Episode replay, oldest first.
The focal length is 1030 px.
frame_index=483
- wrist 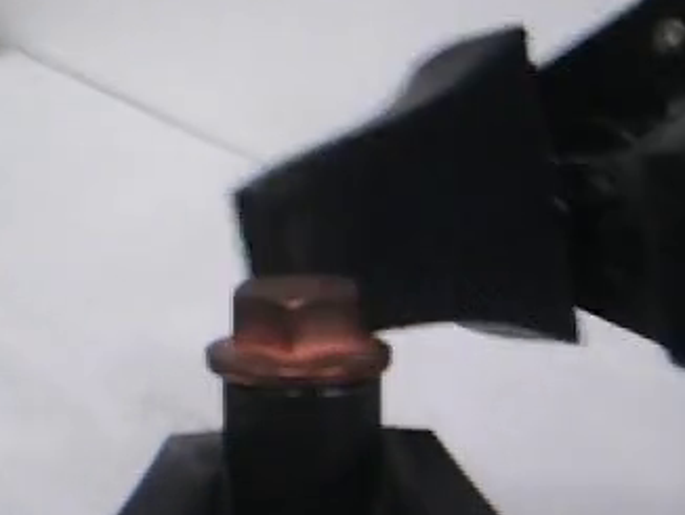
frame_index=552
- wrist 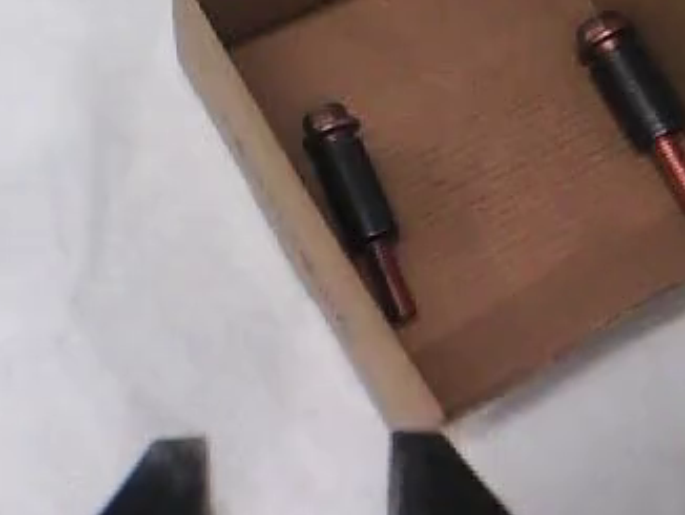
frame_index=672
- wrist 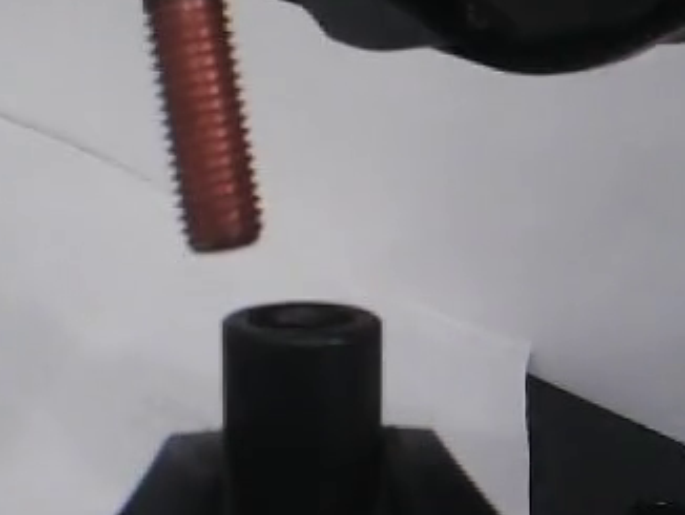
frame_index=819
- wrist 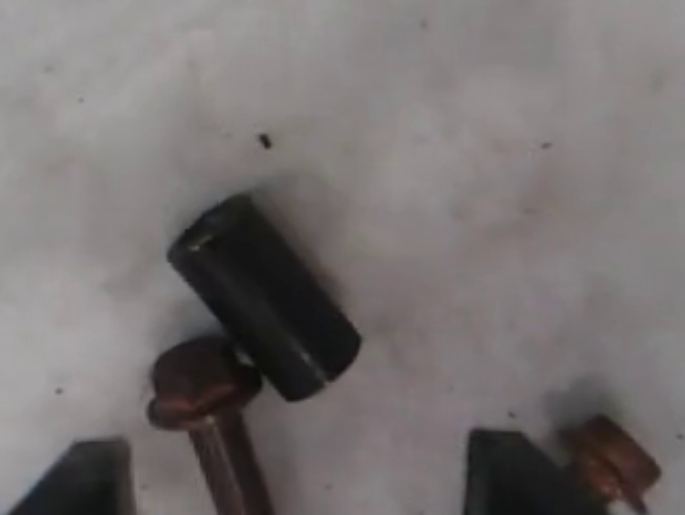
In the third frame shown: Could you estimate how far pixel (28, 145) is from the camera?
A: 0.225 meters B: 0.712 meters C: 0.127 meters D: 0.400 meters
B
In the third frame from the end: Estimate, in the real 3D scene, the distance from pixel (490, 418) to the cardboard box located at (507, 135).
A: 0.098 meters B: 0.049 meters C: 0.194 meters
A
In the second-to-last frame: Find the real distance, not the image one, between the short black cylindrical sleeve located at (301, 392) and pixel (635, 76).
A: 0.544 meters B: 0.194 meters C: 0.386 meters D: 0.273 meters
A
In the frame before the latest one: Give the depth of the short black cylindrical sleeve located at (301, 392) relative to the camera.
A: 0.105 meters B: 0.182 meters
A
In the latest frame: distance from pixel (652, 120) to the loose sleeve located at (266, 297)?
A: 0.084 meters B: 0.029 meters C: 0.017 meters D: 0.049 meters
A
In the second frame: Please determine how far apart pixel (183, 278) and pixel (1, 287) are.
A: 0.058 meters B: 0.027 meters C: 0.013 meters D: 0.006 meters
A
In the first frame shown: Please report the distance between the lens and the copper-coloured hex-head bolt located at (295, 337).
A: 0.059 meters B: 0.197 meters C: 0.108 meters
C
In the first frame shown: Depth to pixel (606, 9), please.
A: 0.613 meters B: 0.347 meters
A
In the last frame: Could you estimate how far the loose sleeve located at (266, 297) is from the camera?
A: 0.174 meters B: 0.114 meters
A
